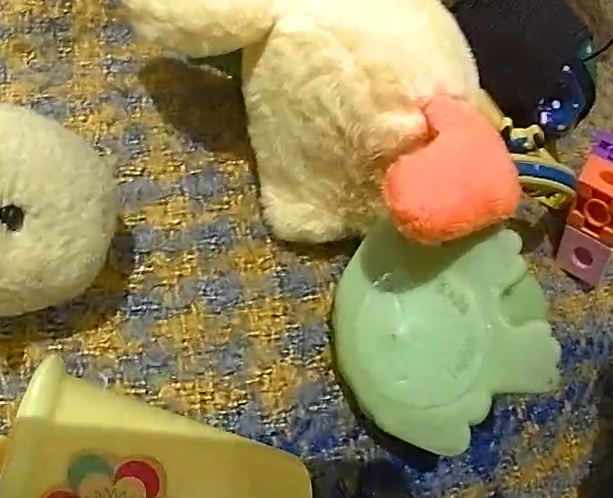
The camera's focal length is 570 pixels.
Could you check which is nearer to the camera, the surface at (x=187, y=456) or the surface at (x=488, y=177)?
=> The surface at (x=187, y=456) sits closer.
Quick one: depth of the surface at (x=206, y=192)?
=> Approximately 14.1cm.
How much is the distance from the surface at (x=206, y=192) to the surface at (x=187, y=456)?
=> Around 7.3cm.
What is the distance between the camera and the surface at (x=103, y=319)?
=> About 11.9cm.
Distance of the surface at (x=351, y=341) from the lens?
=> About 12.5cm from the camera.
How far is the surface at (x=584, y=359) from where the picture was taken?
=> That's 16.8cm.
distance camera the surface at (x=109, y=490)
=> I'd say 7.8cm.
